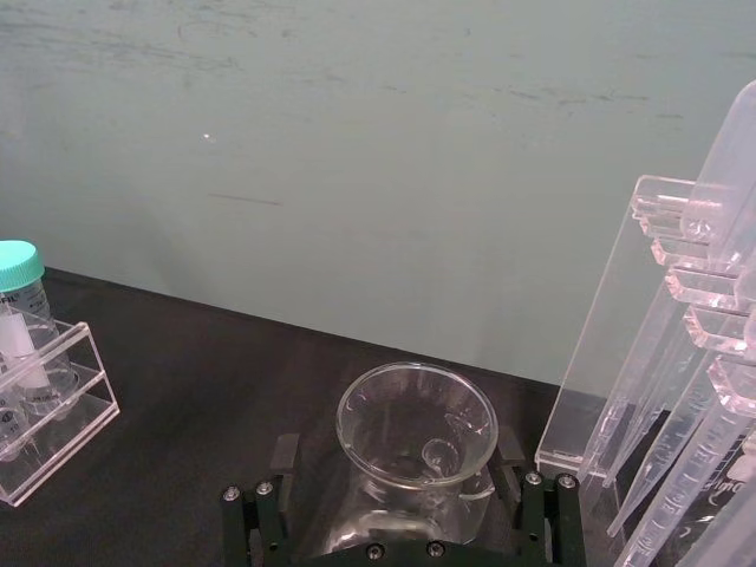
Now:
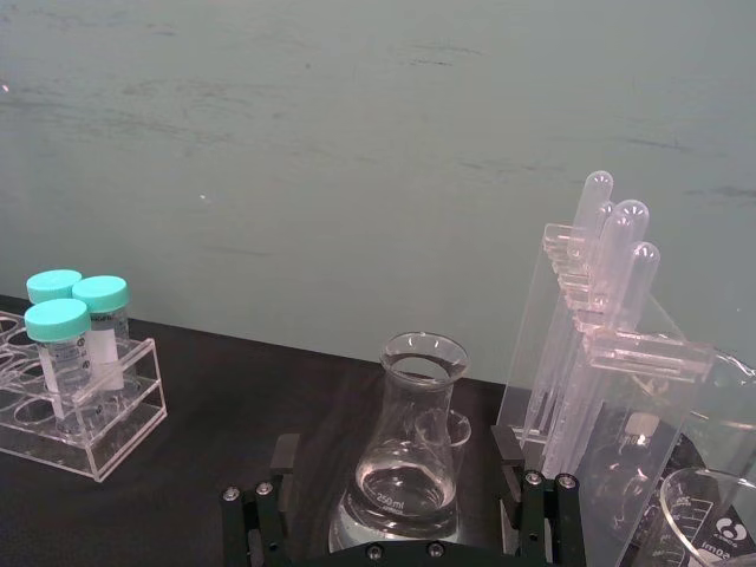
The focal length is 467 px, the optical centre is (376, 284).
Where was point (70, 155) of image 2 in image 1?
[61, 87]
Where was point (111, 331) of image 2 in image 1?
[18, 316]
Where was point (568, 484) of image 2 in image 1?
on the gripper
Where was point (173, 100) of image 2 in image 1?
[165, 17]
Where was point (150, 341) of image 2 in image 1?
[83, 326]
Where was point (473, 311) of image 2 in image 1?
[518, 276]
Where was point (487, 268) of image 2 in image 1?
[538, 226]
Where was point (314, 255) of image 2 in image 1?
[333, 206]
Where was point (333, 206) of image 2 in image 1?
[354, 147]
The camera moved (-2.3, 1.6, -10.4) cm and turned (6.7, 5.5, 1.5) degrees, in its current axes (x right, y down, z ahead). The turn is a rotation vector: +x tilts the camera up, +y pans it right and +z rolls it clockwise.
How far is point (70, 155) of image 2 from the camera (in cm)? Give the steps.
Match in image 1: (61, 87)
Lens distortion: small
Corrected for the turn = (61, 87) rotated by (-6.7, -5.5, -1.5) degrees = (2, 146)
Disparity in x = 2 - 70 = -68 px
Pixels from centre = 2 - 376 = -374 px
Depth = (focal length * move right - pixels from centre * move ahead) / disparity = (467 * (-2.3) - (-374) * (-10.4)) / (-68) = (-1074.1 - 3889.6) / (-68) = -4963.7 / (-68) = 73.0 cm
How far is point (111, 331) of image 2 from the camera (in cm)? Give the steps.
Match in image 1: (18, 316)
Lens distortion: small
Corrected for the turn = (18, 316) rotated by (-6.7, -5.5, -1.5) degrees = (-64, 388)
Disparity in x = -64 - 111 = -175 px
Pixels from centre = -64 - 376 = -440 px
Depth = (focal length * move right - pixels from centre * move ahead) / disparity = (467 * (-2.3) - (-440) * (-10.4)) / (-175) = (-1074.1 - 4576) / (-175) = -5650.1 / (-175) = 32.3 cm
